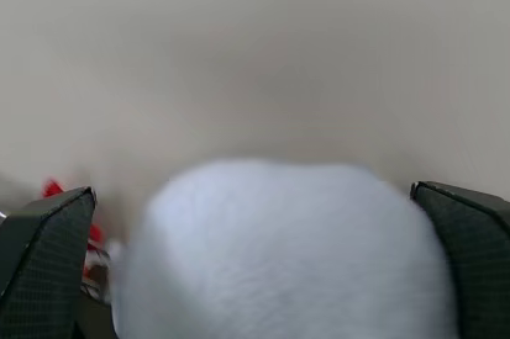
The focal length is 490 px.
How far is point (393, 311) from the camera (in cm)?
7.8
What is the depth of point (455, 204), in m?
0.083
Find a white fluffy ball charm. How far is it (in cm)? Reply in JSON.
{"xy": [284, 297], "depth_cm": 7.8}
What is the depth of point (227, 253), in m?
0.081
